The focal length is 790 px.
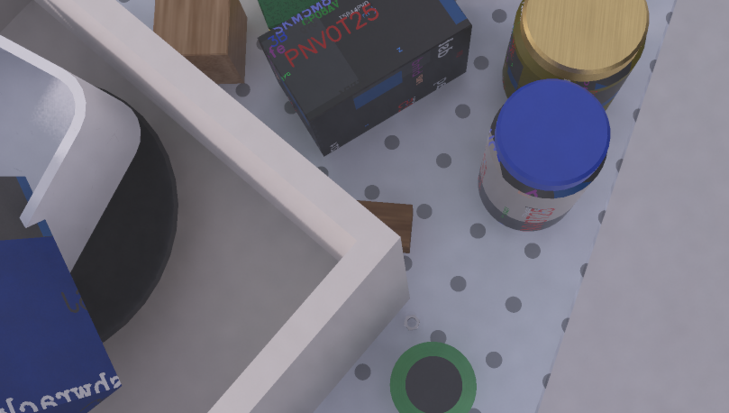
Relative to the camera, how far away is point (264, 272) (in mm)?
541

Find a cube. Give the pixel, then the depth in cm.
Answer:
(205, 31), 53.1 cm

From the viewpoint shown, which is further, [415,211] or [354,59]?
[415,211]

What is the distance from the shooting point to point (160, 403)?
526mm

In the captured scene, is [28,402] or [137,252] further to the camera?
[137,252]

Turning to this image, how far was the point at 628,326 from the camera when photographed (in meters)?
1.211

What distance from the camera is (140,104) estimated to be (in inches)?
22.71

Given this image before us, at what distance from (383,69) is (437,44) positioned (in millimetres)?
37

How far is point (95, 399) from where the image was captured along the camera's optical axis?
1.332ft

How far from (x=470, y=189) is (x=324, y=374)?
0.602 ft

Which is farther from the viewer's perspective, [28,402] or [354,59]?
[354,59]

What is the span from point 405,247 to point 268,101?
15.2 cm

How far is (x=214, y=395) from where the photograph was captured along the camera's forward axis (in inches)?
20.67

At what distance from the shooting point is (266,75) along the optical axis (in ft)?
1.896

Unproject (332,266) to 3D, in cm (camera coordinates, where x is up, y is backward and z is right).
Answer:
(-4.1, -53.9, -2.2)

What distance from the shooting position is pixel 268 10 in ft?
1.794

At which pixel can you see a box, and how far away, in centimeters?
[366,58], 49.3 centimeters

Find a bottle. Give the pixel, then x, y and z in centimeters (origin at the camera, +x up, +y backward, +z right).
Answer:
(432,384), at (-9.4, -41.5, 3.6)

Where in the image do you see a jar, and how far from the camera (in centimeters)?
[542,153], 42.6 centimeters

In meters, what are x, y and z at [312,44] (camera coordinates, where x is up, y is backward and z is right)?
(0.102, -0.498, -0.033)

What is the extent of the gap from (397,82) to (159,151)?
16.3cm
